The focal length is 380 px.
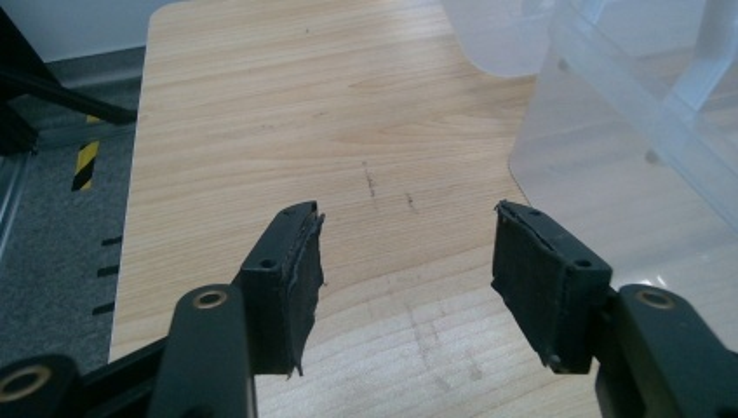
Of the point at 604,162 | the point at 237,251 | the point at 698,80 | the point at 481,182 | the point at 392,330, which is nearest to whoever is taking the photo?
the point at 698,80

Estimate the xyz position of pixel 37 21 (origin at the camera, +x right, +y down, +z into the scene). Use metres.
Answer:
(-1.010, -0.566, 1.143)

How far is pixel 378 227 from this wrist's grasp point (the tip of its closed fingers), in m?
0.109

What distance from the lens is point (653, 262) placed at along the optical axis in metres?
0.154

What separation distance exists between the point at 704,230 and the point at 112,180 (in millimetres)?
1229

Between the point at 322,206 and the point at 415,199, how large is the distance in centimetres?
5.7

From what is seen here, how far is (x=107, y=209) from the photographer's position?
38.45 inches

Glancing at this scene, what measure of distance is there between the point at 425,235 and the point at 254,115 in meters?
0.157

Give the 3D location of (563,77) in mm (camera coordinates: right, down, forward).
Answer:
(90, -61, 176)

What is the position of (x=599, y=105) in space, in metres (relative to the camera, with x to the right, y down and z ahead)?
(0.096, -0.043, 0.157)

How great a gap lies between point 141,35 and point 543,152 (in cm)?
146.6

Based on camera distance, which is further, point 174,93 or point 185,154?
point 174,93

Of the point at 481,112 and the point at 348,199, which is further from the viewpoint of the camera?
the point at 481,112

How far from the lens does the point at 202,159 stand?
0.841ft

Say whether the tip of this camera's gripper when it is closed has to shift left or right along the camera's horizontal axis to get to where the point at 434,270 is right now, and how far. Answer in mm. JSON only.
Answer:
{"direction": "right", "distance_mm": 25}

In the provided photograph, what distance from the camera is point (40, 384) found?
0.169 ft

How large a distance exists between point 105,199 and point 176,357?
1.160 m

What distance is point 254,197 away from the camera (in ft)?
0.777

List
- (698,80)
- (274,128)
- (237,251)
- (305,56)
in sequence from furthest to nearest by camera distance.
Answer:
(305,56)
(274,128)
(237,251)
(698,80)

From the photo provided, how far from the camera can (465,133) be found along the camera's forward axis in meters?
0.265

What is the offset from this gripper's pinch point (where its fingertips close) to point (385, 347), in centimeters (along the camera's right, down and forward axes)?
(-0.2, 6.0, 6.9)

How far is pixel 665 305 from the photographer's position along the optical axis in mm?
65

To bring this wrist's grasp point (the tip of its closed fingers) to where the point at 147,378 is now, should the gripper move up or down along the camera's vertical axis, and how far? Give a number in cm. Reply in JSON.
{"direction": "down", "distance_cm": 2.2}

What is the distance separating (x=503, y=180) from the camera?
0.789 ft

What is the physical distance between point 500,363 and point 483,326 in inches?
0.72

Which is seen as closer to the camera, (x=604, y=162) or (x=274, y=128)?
(x=604, y=162)

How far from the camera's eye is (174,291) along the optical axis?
0.202m
